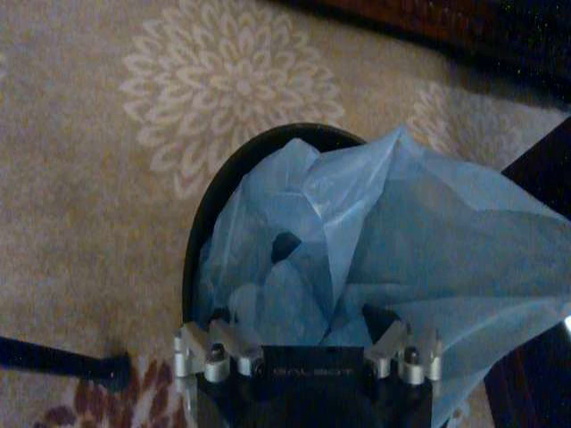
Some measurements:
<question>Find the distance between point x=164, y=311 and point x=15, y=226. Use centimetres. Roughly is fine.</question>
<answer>22 centimetres</answer>
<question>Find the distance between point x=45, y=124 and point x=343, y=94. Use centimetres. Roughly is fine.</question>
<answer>57 centimetres</answer>
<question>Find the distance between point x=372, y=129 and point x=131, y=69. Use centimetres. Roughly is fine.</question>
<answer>51 centimetres</answer>
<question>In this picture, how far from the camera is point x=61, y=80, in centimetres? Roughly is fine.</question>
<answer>50 centimetres</answer>
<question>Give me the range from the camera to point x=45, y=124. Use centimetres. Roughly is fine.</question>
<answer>47 centimetres</answer>
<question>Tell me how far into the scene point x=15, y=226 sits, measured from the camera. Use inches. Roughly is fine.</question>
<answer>16 inches</answer>
